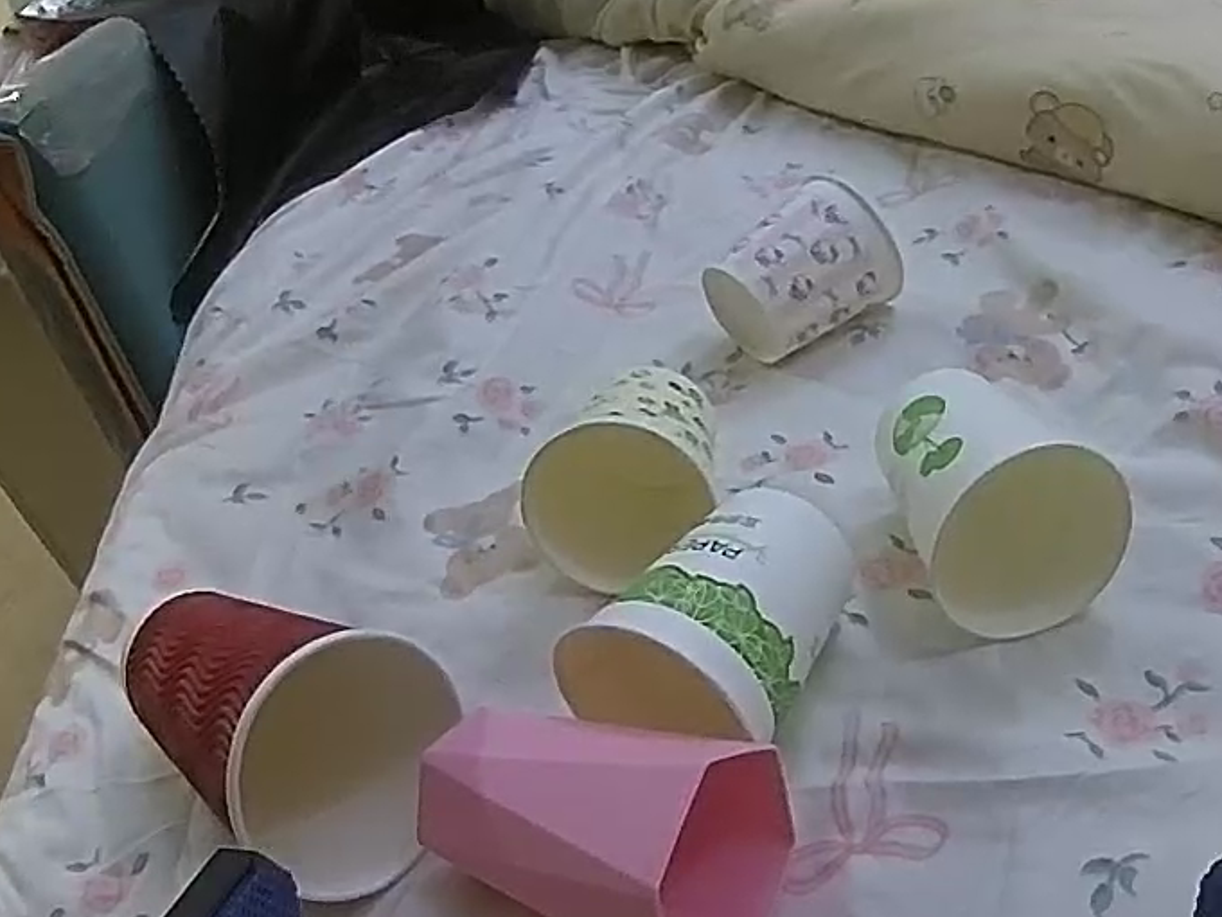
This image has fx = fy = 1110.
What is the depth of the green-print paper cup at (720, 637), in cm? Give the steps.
Physical size ≈ 5.8 cm
Endpoints: (658, 561), (785, 717)
Apparent size = √((785 − 658)² + (717 − 561)²) = 201 px
Distance from the camera = focal length × physical size ÷ apparent size = 1110 × 5.8 ÷ 201 = 32.0 cm
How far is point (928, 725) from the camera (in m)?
0.335
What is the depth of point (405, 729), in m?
0.332
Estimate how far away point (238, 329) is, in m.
0.608
